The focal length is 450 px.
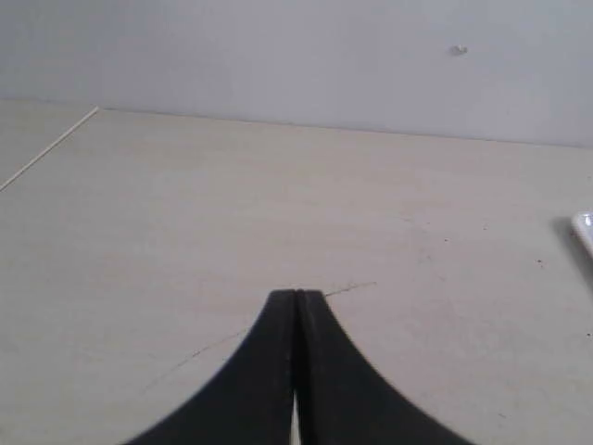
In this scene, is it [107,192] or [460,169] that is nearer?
[107,192]

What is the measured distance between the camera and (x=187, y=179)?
1.773 ft

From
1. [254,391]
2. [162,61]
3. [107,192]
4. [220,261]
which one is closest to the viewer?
[254,391]

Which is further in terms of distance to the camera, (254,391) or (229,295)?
(229,295)

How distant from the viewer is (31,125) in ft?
2.119

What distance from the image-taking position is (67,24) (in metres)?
0.630

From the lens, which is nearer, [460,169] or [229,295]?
[229,295]

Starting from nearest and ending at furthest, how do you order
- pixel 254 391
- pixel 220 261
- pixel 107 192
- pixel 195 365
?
1. pixel 254 391
2. pixel 195 365
3. pixel 220 261
4. pixel 107 192

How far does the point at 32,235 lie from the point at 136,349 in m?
0.186

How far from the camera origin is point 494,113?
0.654m

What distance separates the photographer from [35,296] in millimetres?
371

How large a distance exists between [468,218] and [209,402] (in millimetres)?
472

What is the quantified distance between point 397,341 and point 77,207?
0.348 m

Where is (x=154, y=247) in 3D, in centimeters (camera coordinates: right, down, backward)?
(-13.2, 4.3, -43.0)

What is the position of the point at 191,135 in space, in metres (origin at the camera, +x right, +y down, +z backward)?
(-0.146, -0.093, -0.643)

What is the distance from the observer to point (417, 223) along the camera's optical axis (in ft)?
1.579

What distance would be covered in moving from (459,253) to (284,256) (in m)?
0.169

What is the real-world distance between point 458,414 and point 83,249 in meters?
0.338

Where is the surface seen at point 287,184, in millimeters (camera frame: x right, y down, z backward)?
(-9, -21, -540)

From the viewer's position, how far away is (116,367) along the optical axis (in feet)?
1.044

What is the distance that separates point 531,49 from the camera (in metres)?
0.601

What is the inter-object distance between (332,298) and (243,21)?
1.328 feet

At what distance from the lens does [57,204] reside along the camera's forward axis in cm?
48.4
